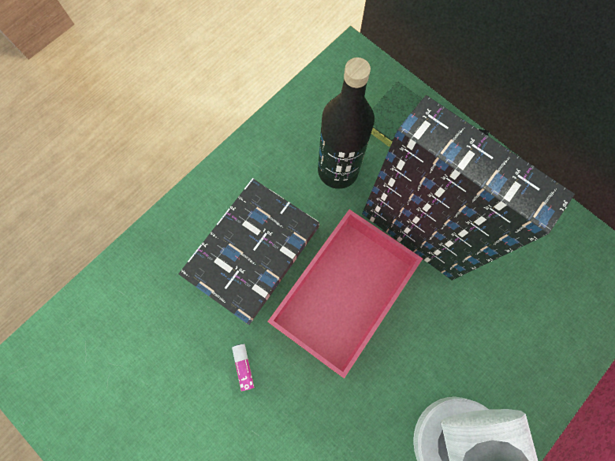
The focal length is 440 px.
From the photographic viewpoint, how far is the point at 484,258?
1.988 ft

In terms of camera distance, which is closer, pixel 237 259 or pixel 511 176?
pixel 511 176

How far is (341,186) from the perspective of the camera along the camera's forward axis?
0.790 meters

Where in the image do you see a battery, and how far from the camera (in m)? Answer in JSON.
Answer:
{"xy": [243, 367], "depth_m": 0.698}

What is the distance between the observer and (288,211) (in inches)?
29.71

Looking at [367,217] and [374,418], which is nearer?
[374,418]

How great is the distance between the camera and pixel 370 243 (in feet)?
2.533

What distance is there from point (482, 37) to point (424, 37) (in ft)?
0.426

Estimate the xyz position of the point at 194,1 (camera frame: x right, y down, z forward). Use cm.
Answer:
(-42.9, -87.0, 166.6)

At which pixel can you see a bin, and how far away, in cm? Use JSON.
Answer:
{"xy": [345, 292], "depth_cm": 74.9}

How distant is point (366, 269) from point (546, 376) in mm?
339

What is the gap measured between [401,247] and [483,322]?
194mm

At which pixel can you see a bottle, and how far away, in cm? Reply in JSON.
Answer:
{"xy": [346, 128], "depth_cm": 60.5}

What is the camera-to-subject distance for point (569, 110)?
0.737 metres

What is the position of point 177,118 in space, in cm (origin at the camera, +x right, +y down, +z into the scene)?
(-45.2, -39.0, 153.3)

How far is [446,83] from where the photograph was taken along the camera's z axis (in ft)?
2.972

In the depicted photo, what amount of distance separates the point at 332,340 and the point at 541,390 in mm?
347

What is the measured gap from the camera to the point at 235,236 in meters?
0.742

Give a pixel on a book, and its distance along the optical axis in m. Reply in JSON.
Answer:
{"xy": [250, 250], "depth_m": 0.736}

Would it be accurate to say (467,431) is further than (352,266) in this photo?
No

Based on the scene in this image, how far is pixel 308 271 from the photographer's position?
0.703 metres
